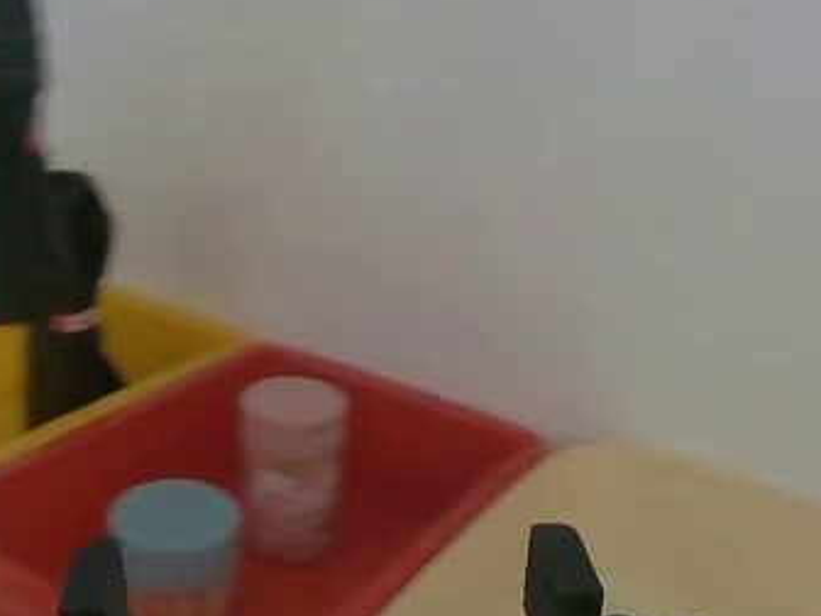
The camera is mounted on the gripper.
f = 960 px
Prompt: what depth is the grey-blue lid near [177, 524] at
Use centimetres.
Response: The grey-blue lid near [177, 524] sits about 35.6 centimetres away.

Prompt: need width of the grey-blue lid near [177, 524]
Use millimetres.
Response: roughly 46 millimetres

